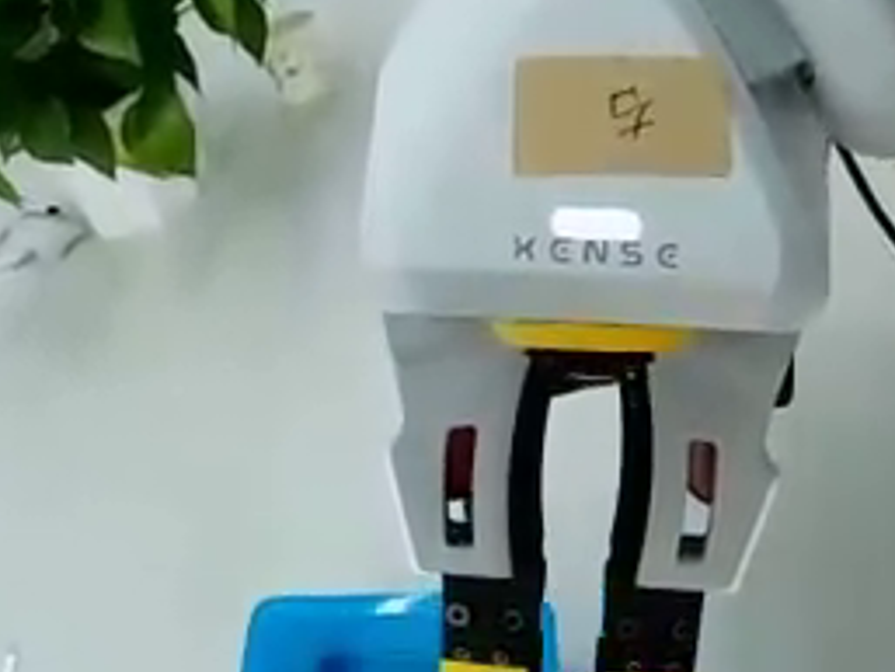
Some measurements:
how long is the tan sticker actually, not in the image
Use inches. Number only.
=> 1.0
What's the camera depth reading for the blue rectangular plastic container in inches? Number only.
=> 11.5
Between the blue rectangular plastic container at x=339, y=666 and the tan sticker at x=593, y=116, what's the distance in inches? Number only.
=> 11.2
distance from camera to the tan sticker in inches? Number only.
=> 3.2
